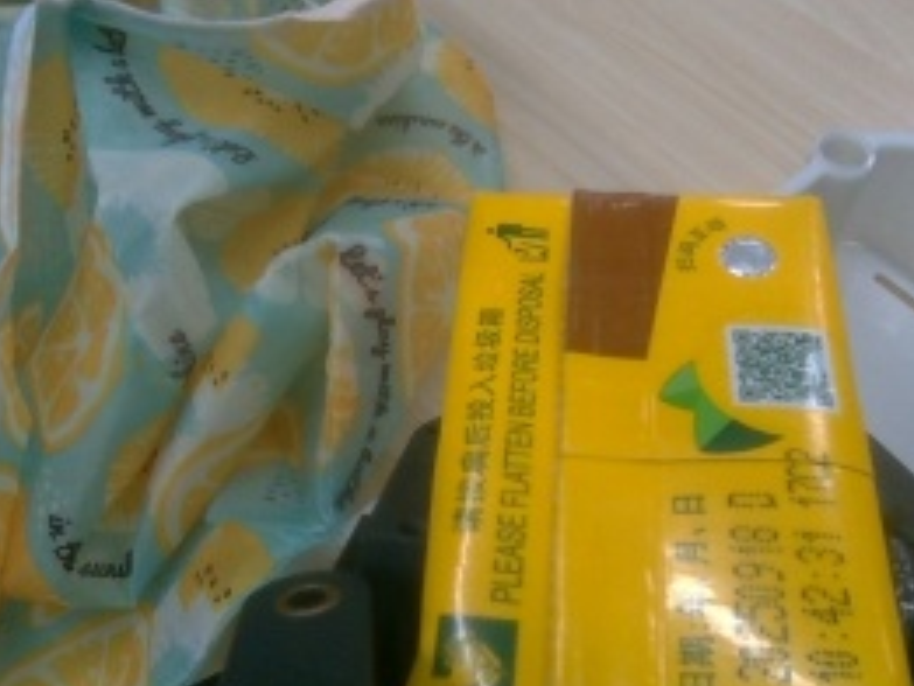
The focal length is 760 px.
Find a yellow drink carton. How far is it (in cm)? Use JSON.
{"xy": [660, 684], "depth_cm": 6.6}
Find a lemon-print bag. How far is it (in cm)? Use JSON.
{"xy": [148, 183], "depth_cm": 14.7}
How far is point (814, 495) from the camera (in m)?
0.074
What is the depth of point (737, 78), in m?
0.266
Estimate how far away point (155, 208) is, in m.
0.145
